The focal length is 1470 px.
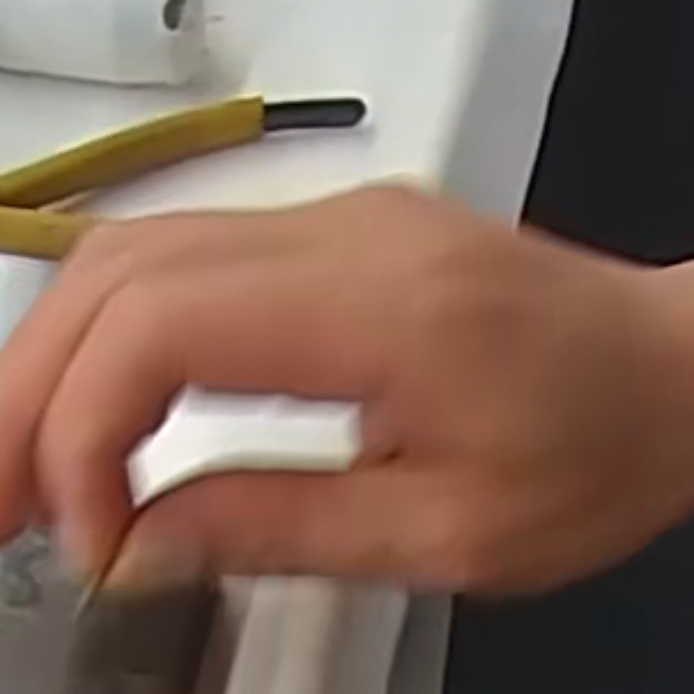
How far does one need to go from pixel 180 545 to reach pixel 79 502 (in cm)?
1.9

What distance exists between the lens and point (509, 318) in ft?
0.767

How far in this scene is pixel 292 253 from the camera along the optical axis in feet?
0.775

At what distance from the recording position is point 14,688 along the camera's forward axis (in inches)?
10.28

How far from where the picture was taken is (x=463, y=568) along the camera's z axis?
0.806ft

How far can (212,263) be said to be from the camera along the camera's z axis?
233mm

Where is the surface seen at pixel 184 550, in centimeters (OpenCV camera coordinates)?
(-2.7, 3.3, 23.8)

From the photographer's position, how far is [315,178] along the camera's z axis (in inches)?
16.24

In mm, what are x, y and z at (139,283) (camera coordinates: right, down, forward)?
(-33, -10, 231)

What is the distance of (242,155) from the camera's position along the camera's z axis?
40.6 cm

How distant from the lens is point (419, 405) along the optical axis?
0.234 meters

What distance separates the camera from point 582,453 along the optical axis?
245 mm

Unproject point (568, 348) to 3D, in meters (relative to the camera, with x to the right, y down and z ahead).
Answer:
(0.035, 0.000, 0.237)
